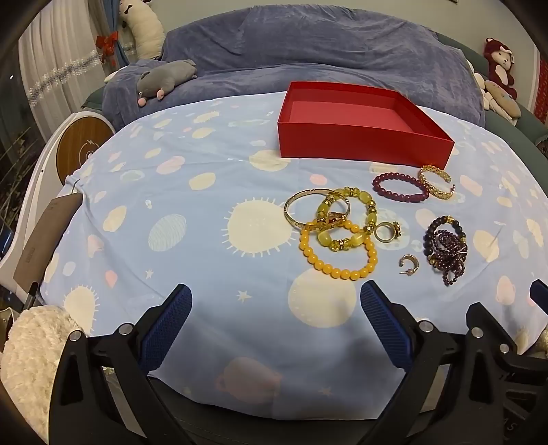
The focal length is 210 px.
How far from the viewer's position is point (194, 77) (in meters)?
1.055

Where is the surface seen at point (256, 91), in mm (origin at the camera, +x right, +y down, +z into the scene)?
(-82, -579, 805)

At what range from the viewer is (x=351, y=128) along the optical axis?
213mm

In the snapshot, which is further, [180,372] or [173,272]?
[173,272]

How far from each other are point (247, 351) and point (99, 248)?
0.184 m

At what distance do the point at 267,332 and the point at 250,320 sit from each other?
15 mm

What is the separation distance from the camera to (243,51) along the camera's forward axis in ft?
3.322

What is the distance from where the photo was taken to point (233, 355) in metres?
0.119

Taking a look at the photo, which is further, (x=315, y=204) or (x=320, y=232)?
(x=315, y=204)

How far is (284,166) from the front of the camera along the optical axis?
9.70 inches

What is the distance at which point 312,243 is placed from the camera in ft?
0.571

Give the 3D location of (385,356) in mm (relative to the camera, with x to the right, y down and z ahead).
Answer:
(75, 91, 107)

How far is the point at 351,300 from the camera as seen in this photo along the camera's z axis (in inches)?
5.45

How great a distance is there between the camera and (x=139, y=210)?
0.730ft

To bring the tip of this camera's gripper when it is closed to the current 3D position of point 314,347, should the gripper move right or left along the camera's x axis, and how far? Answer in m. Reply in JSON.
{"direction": "right", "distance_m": 0.027}

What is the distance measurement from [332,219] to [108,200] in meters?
0.313

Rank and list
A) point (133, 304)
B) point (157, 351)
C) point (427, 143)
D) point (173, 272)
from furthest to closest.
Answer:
point (427, 143) > point (173, 272) > point (133, 304) > point (157, 351)

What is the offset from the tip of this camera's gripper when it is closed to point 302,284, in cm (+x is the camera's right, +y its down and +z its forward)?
(2.1, 1.2, 2.0)

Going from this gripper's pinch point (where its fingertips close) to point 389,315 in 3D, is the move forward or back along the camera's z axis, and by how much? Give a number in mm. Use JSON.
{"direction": "back", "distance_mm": 55}

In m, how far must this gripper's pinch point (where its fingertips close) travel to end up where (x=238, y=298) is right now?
0.038

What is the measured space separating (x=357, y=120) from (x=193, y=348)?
401 millimetres

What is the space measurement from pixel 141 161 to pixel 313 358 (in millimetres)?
376

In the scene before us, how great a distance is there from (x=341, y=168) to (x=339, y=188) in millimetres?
45

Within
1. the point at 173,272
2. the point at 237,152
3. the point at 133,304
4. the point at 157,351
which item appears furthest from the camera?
the point at 237,152

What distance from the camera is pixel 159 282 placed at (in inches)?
6.26

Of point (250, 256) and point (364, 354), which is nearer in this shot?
point (364, 354)

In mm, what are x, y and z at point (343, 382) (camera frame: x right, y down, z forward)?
(44, 102, 101)
